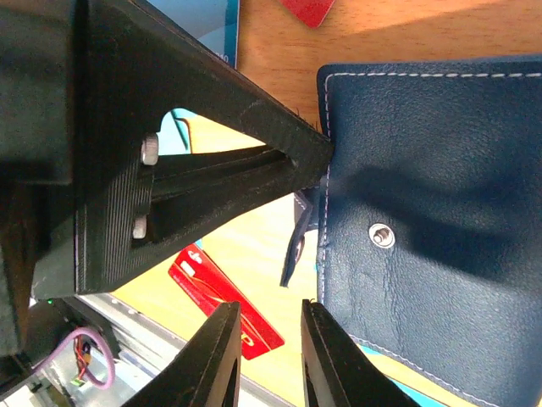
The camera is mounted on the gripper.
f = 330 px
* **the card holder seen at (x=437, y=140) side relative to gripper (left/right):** right
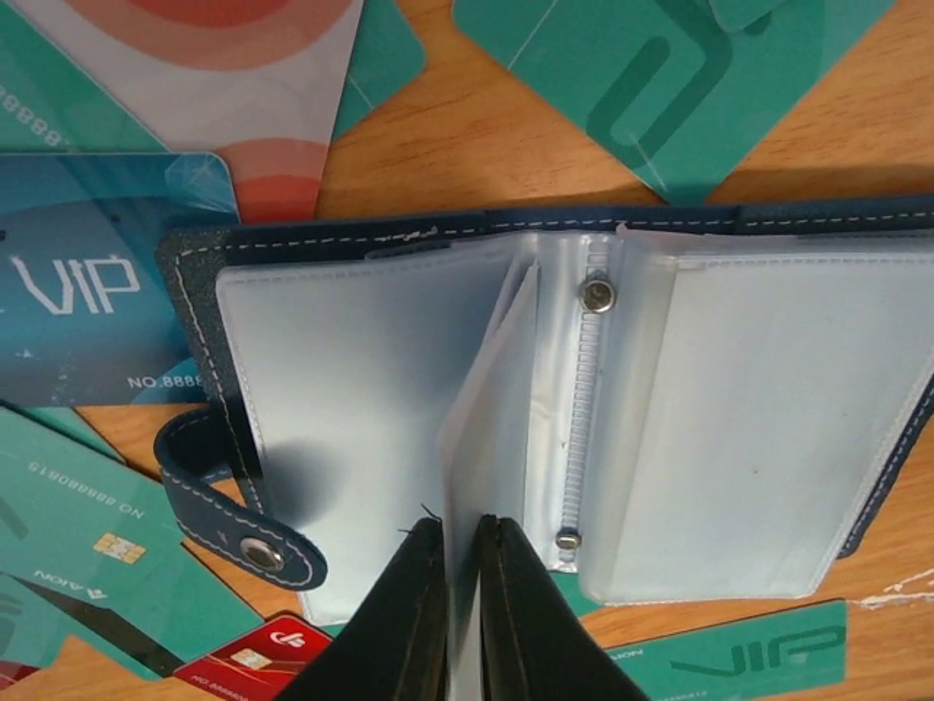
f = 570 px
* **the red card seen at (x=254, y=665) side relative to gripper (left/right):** left
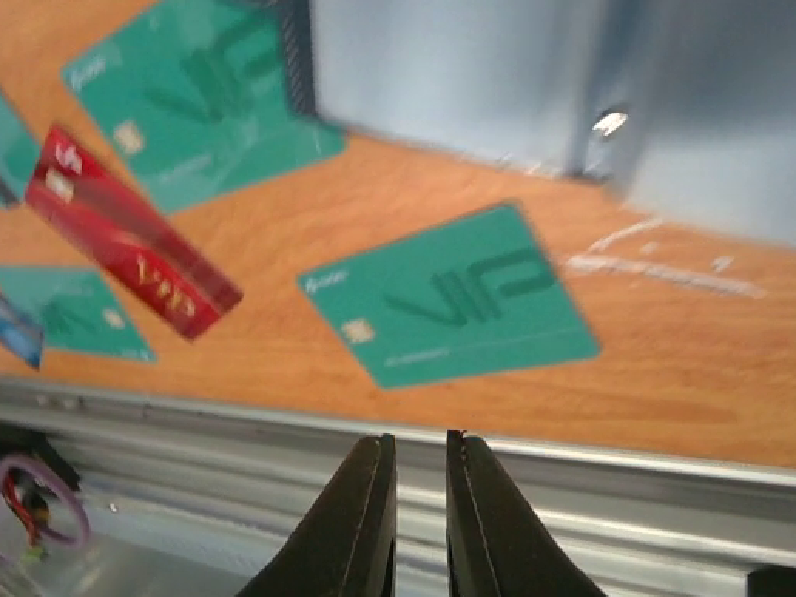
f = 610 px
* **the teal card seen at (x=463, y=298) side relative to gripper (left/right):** right
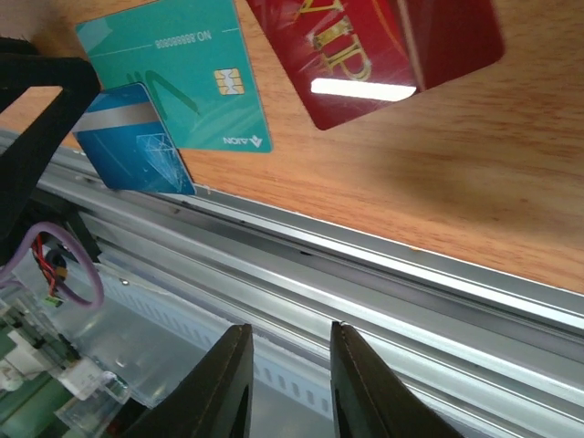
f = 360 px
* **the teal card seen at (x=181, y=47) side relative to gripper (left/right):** left
